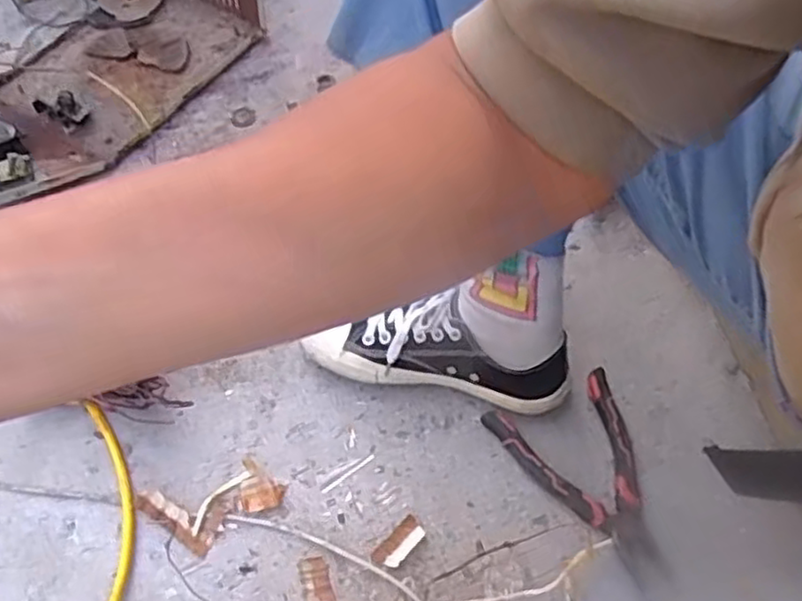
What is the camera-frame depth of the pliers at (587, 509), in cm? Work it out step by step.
Edge pixels: (587, 378), (667, 578)
Real span across the view ≈ 18.7 cm
Span in the image = sqrt((667 - 587)^2 + (578 - 378)^2) = 215 px
Focal length ≈ 710 px
Depth = focal length * real span / span in the image = 710 * 18.7 / 215 = 61.8 cm
